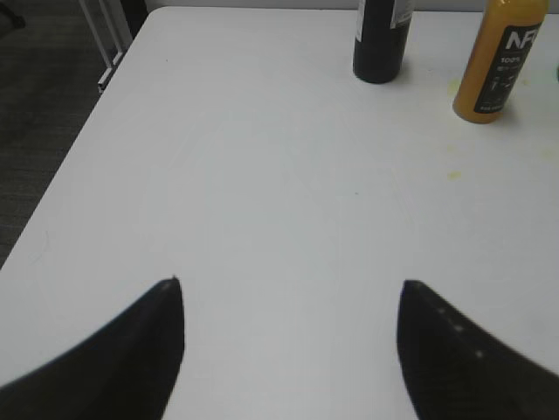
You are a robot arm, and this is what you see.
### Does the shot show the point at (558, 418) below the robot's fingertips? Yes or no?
Yes

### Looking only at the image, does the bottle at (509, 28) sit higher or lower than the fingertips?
Higher

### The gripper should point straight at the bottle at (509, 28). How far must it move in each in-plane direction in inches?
Right 8.0 in, then up 3.0 in

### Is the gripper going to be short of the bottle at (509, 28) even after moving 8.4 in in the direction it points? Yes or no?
Yes

